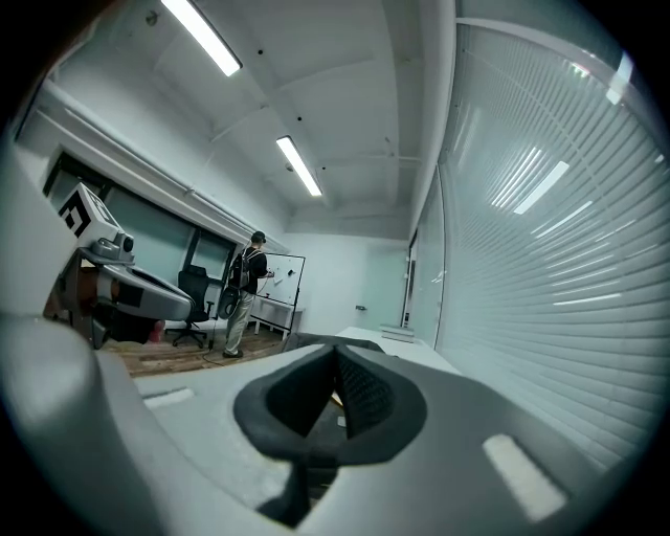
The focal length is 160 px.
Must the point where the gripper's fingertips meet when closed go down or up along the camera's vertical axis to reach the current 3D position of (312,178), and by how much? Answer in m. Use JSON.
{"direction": "up", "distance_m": 1.527}

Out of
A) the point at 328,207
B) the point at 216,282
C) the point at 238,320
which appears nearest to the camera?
the point at 238,320

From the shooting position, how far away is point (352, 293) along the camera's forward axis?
10.675 ft

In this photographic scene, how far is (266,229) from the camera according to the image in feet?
12.080

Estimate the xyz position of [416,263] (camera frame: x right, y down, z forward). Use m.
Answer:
(1.153, -0.064, 2.143)

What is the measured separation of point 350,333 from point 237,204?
128.54 inches

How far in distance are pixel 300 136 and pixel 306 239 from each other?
2.365 metres

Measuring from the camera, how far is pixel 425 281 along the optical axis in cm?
146.1

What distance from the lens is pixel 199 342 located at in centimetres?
175.8

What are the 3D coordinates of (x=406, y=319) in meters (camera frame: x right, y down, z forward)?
(1.320, 0.977, 2.747)

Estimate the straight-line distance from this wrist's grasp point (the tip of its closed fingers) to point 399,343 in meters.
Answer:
1.039

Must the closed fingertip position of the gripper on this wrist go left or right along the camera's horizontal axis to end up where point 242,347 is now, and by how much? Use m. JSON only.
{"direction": "left", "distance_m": 1.563}

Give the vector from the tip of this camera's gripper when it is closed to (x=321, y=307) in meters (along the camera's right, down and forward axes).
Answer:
(-0.304, 0.810, 3.275)

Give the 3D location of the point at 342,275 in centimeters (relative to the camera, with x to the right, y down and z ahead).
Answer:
(14.5, 17.7, 343.0)

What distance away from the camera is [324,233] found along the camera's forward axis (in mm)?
3890

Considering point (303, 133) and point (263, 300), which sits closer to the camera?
point (303, 133)

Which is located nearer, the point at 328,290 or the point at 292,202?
the point at 328,290

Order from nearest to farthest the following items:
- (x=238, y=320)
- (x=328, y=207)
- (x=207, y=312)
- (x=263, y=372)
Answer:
1. (x=263, y=372)
2. (x=238, y=320)
3. (x=207, y=312)
4. (x=328, y=207)

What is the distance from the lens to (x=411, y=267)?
2.989 m

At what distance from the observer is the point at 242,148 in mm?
2422

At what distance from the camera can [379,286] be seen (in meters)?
3.124

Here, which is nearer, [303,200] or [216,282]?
[216,282]

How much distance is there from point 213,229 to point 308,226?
2.286 metres

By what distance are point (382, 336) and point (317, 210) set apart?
149.79 inches

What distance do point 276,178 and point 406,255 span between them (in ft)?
11.119

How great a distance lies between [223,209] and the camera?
2381mm

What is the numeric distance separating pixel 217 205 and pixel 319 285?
2.573m
